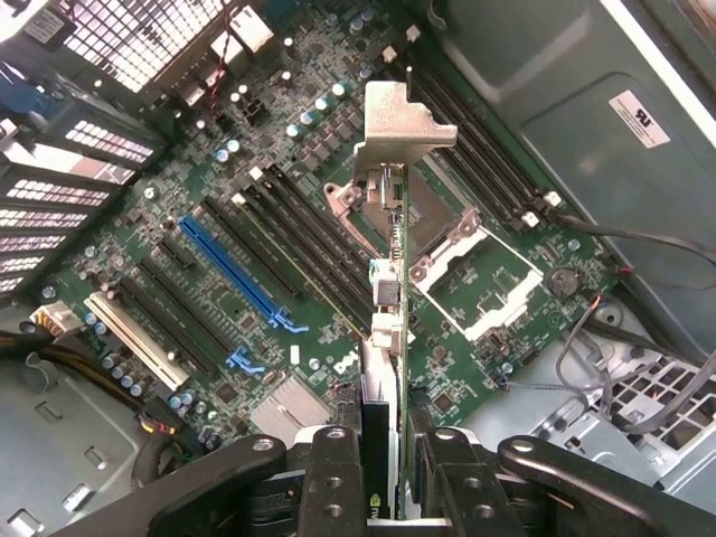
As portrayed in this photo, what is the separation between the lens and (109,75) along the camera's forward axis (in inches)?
8.94

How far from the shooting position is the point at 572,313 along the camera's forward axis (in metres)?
0.321

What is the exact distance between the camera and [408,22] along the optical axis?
29.6 cm

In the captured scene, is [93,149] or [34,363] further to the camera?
[34,363]

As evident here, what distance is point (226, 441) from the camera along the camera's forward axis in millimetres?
320

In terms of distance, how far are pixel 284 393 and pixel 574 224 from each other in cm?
22.7

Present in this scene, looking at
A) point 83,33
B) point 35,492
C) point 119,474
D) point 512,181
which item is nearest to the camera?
point 83,33

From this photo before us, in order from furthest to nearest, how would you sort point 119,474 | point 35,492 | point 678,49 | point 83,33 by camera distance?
1. point 119,474
2. point 35,492
3. point 83,33
4. point 678,49

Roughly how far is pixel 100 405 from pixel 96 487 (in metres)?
0.062

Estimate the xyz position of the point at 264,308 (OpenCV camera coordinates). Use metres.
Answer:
(-0.064, 0.024, 0.306)

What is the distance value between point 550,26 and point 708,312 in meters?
0.205

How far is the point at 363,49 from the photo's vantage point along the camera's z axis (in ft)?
0.972

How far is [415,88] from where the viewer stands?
30.0 cm

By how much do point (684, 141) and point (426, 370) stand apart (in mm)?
205

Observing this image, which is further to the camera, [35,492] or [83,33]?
[35,492]

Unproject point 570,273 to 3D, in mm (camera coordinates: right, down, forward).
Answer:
(153, 0, 315)

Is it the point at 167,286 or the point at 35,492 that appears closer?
the point at 35,492

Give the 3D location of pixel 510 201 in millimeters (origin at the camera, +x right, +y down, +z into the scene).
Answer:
(107, -50, 306)

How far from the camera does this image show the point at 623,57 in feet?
0.600

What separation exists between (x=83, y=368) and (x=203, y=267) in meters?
0.104

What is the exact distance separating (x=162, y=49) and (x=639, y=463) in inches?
14.08

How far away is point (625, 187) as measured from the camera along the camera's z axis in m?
0.249

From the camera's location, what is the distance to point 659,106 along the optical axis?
0.187 m
